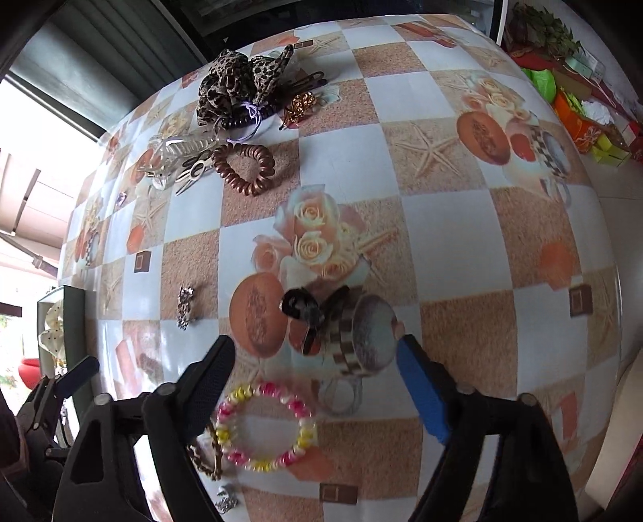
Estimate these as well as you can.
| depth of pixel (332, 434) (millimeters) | 126 |
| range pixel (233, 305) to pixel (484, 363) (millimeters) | 160 |
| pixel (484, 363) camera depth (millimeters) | 110 |
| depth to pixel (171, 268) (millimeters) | 179 |
